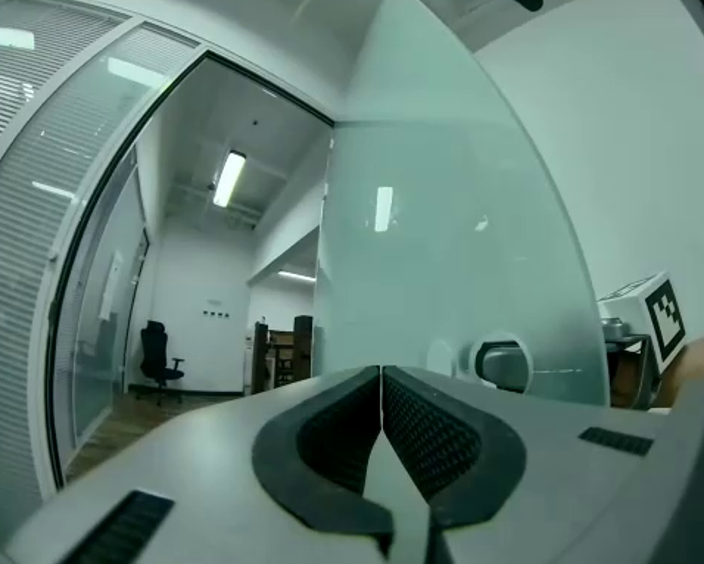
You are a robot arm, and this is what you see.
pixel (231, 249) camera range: 414.2 cm
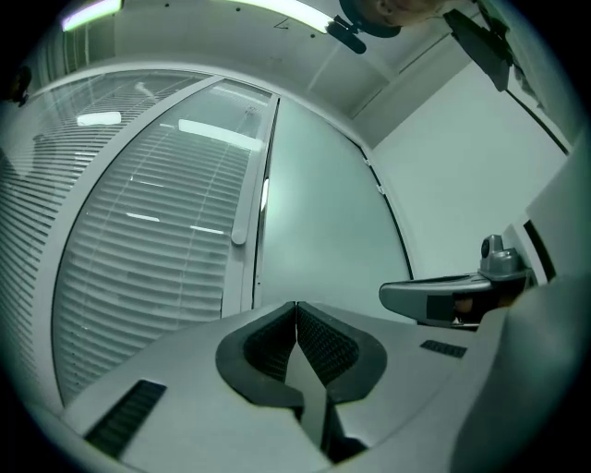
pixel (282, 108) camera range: 71.6 cm
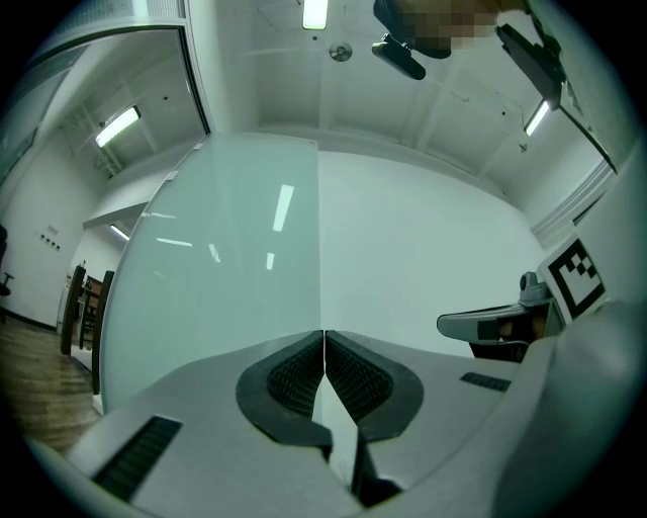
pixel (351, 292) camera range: 67.2 cm
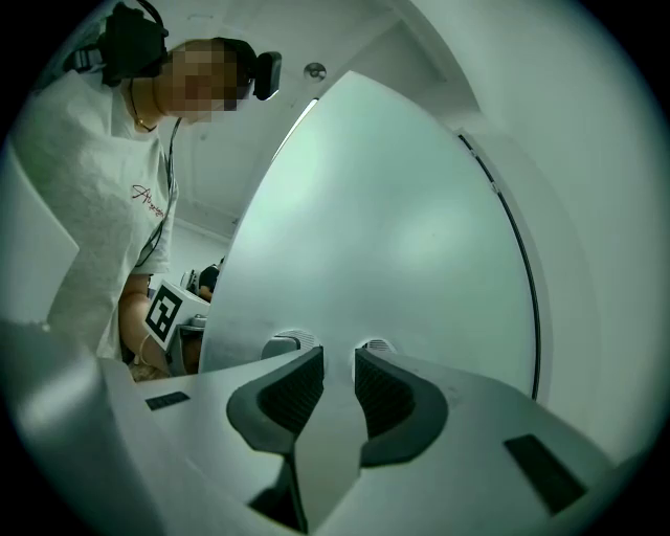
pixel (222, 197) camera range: 298.4 cm
